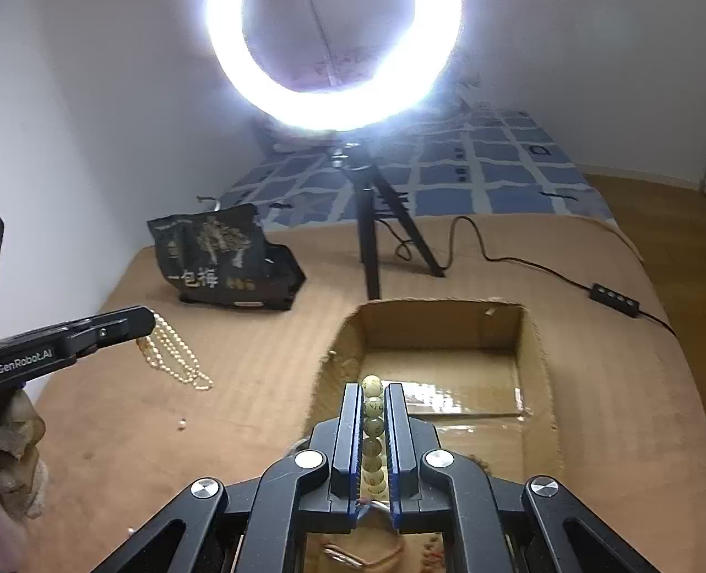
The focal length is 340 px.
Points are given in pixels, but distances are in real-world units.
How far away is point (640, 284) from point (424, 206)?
401 mm

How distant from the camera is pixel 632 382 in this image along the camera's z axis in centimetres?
24.1

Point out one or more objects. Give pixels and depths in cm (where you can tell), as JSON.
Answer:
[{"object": "ring light", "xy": [332, 33]}, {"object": "black printed bag", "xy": [226, 265], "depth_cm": 43.6}, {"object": "necklace", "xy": [176, 353]}, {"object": "loose pearl", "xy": [181, 424], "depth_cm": 32.6}, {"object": "black tripod", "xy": [371, 231], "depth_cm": 36.5}, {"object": "pale green bead bracelet", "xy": [371, 429]}]

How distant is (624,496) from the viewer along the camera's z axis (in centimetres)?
16.6

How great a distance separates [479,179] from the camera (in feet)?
2.219

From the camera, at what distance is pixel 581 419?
23.5 cm

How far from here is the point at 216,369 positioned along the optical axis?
385mm

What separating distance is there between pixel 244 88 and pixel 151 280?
46.4 centimetres

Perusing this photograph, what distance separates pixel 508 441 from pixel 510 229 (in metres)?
0.347

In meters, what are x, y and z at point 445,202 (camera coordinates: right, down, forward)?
(0.172, -0.161, 0.612)

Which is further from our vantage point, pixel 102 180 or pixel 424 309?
pixel 102 180

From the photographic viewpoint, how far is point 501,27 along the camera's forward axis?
1002 mm

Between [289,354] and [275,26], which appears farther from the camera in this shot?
[289,354]

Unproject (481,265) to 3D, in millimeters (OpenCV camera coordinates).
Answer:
(171, -30, 431)

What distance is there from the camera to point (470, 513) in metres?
0.052

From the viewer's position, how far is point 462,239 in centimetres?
48.4

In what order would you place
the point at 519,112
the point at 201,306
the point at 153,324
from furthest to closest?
1. the point at 519,112
2. the point at 201,306
3. the point at 153,324

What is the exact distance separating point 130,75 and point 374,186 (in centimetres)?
74.4
